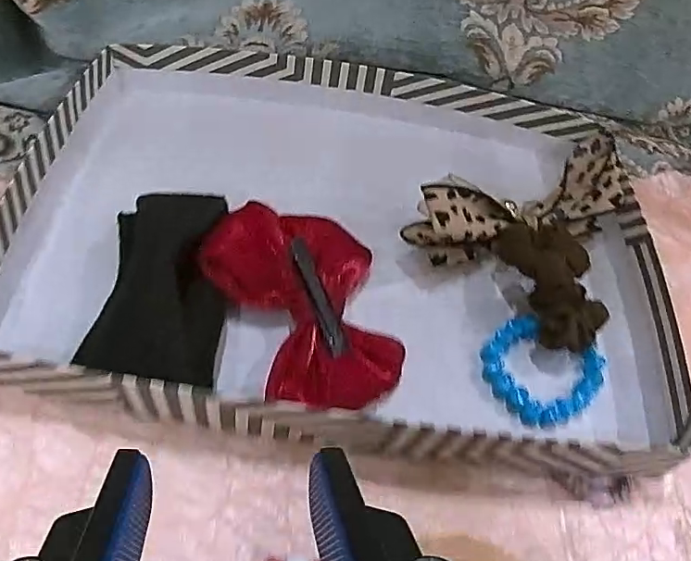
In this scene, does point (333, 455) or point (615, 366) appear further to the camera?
point (615, 366)

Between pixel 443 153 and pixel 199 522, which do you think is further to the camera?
pixel 443 153

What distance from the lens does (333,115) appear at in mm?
349

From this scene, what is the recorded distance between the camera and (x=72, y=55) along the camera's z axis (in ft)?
1.064

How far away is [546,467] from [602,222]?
0.173 m

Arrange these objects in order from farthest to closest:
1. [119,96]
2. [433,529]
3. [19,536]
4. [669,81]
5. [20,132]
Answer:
[669,81], [119,96], [20,132], [433,529], [19,536]

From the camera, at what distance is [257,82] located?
13.50 inches

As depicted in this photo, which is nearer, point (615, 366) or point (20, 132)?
point (615, 366)

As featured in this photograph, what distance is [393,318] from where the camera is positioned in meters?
0.266

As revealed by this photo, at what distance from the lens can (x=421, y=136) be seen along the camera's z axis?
1.159ft

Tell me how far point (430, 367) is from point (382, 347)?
2.8cm

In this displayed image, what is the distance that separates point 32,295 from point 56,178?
0.074 meters

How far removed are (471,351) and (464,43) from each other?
0.208 metres

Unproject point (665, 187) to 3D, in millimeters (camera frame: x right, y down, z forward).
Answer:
(235, -69, 363)

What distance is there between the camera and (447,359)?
258mm

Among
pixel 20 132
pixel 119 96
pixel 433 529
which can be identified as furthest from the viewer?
pixel 119 96

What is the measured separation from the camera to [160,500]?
19.3cm

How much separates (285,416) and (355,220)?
134 millimetres

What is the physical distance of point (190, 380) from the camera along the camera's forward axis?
7.83 inches

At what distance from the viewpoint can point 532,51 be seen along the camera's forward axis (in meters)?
0.363

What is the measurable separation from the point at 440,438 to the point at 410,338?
0.220 ft

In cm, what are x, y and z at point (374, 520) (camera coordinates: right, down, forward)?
(0.6, 4.1, 9.2)

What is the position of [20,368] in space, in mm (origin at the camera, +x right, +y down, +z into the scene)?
(-122, 33, 189)
